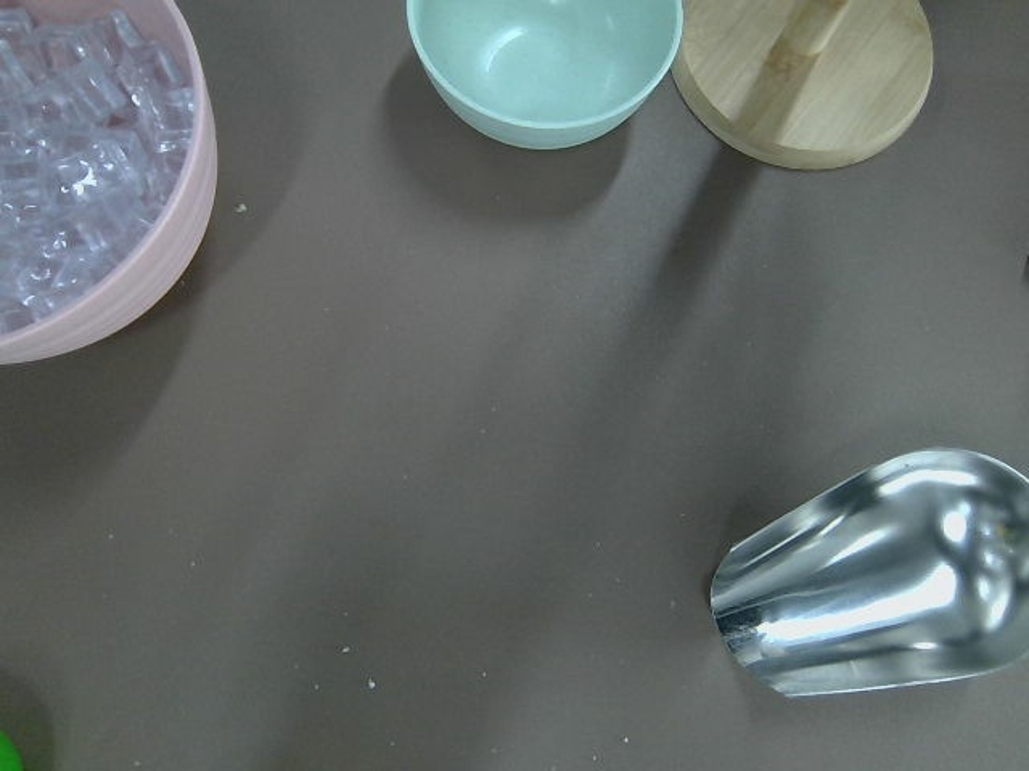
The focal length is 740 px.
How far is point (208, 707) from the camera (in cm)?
33.6
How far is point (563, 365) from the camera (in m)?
0.378
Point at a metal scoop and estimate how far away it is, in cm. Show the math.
Location: (891, 582)
Opposite edges: (862, 473), (885, 686)
Span in pixels = sqrt((885 - 862)**2 + (686 - 473)**2) = 214 px
Real span ~ 9.4 cm
Distance = focal length * real span / span in pixels = 740 * 9.4 / 214 = 32.5 cm
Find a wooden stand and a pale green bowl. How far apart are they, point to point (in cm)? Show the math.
Wooden stand: at (809, 84), depth ~ 41.0 cm
Pale green bowl: at (541, 73), depth ~ 41.0 cm
Offset in the image plane ~ 14.8 cm
Depth offset = 41.0 - 41.0 = 0.0 cm
Total distance = sqrt(offset in the image plane**2 + depth offset**2) = sqrt(14.8**2 + 0.0**2) = 14.8 cm
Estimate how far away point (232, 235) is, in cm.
38.8
